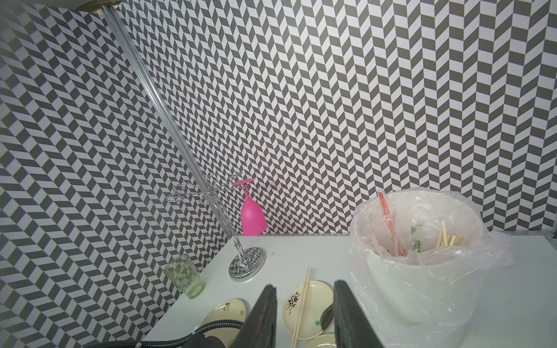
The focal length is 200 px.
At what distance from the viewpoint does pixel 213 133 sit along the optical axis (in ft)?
2.476

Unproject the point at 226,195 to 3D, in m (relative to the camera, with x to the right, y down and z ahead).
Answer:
(-0.293, 0.062, 0.882)

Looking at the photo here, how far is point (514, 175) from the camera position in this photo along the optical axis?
46.1cm

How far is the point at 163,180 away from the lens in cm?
77.1

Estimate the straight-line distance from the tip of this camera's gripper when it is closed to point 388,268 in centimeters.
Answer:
23.0

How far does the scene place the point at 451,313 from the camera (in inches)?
9.79

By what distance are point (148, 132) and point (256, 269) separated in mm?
627

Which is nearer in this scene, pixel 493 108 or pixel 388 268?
pixel 388 268

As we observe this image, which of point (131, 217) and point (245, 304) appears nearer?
point (245, 304)

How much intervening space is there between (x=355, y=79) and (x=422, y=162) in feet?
0.888

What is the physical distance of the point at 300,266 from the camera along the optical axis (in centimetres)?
65.7

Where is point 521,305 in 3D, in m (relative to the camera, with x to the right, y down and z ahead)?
(0.470, 0.238, 0.395)

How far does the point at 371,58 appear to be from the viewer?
18.27 inches

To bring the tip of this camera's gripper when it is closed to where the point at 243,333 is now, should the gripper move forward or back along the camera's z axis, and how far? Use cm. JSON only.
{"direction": "back", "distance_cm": 2.9}

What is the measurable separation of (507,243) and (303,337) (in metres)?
0.430

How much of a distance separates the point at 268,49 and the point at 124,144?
0.573 meters

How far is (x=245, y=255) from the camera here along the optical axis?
2.481ft

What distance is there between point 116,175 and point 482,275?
0.907 m

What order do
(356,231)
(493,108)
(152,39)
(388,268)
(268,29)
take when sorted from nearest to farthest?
(388,268) → (356,231) → (493,108) → (268,29) → (152,39)

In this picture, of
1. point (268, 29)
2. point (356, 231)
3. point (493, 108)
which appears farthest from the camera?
point (268, 29)

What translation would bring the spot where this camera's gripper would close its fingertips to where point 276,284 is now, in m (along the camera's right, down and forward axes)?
(-0.048, 0.258, 0.528)

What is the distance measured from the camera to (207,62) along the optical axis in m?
0.631

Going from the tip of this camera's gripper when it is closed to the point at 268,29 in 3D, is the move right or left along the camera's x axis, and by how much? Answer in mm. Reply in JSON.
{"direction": "left", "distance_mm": 63}

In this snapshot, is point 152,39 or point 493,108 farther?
point 152,39

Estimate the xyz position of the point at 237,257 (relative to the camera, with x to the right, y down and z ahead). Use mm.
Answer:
(-209, 278, 757)

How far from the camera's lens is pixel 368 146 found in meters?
0.559

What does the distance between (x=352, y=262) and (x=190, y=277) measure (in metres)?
0.591
